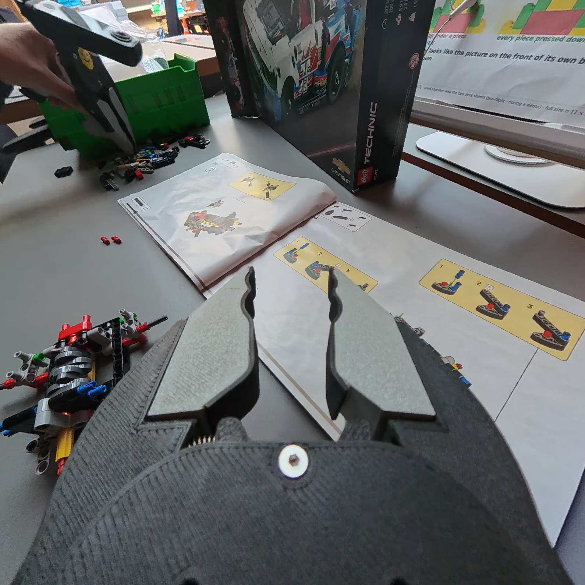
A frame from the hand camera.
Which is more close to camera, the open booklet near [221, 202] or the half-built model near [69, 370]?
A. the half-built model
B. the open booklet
A
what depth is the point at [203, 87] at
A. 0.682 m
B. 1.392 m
A
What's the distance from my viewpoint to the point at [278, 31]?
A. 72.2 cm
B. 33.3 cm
B
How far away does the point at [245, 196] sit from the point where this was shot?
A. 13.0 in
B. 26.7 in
A
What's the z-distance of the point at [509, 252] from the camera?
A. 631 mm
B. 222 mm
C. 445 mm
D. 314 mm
B
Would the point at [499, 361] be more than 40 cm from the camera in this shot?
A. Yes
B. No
B
